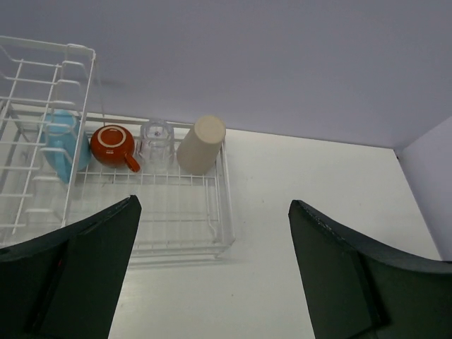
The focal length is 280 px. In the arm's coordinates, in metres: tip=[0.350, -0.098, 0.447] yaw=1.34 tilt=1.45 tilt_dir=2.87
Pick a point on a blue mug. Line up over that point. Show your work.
Blue mug: pixel (57, 137)
Spot straight below the gripper: (153, 301)
Error right in the picture: about -0.200 m
Error up in the picture: about 0.220 m
Picture right, in the arm's axes = (cos(yaw), sin(yaw)) = (cos(1.34), sin(1.34)) = (0.229, 0.973)
Picture up, in the arm's axes = (-sin(yaw), cos(yaw)) = (-0.973, 0.229)
Move = error right * picture right + error up * picture up = -0.200 * (0.229, 0.973) + 0.220 * (-0.973, 0.229) = (-0.260, -0.144) m
Goal = tip + move = (0.350, -0.098) + (-0.260, -0.144) = (0.090, -0.242) m
Length of the move = sqrt((-0.260)^2 + (-0.144)^2) = 0.297 m
Lined up already (within 0.02 m)? 0.297 >= 0.02, so no
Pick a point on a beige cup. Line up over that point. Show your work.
Beige cup: pixel (198, 150)
Spot straight below the gripper: (153, 301)
Error right in the picture: about 0.037 m
Error up in the picture: about 0.247 m
Picture right, in the arm's axes = (cos(yaw), sin(yaw)) = (cos(1.34), sin(1.34)) = (0.229, 0.973)
Picture up, in the arm's axes = (-sin(yaw), cos(yaw)) = (-0.973, 0.229)
Move = error right * picture right + error up * picture up = 0.037 * (0.229, 0.973) + 0.247 * (-0.973, 0.229) = (-0.232, 0.093) m
Goal = tip + move = (0.350, -0.098) + (-0.232, 0.093) = (0.118, -0.005) m
Length of the move = sqrt((-0.232)^2 + 0.093^2) = 0.250 m
Lined up already (within 0.02 m)? 0.250 >= 0.02, so no
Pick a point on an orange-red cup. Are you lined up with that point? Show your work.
Orange-red cup: pixel (111, 141)
Spot straight below the gripper: (153, 301)
Error right in the picture: about -0.124 m
Error up in the picture: about 0.260 m
Picture right, in the arm's axes = (cos(yaw), sin(yaw)) = (cos(1.34), sin(1.34)) = (0.229, 0.973)
Picture up, in the arm's axes = (-sin(yaw), cos(yaw)) = (-0.973, 0.229)
Move = error right * picture right + error up * picture up = -0.124 * (0.229, 0.973) + 0.260 * (-0.973, 0.229) = (-0.281, -0.061) m
Goal = tip + move = (0.350, -0.098) + (-0.281, -0.061) = (0.069, -0.159) m
Length of the move = sqrt((-0.281)^2 + (-0.061)^2) = 0.288 m
Lined up (within 0.02 m)? 0.288 >= 0.02, so no
